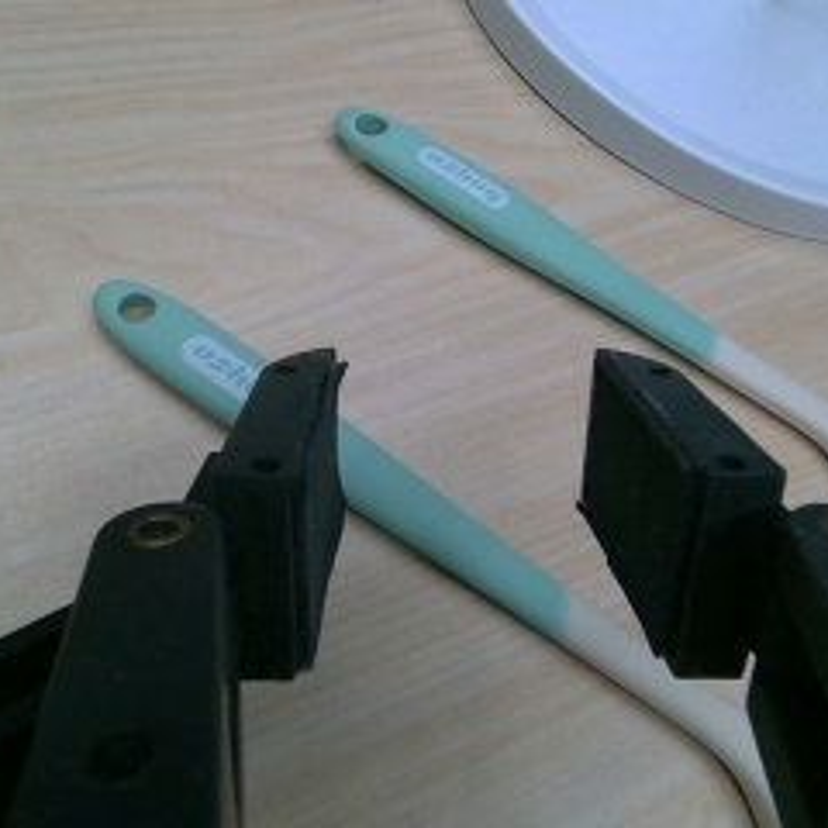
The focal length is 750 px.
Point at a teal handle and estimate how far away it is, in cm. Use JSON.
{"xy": [470, 198], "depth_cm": 17.7}
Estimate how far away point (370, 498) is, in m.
0.140
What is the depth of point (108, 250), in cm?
15.6
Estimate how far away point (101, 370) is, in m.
0.144
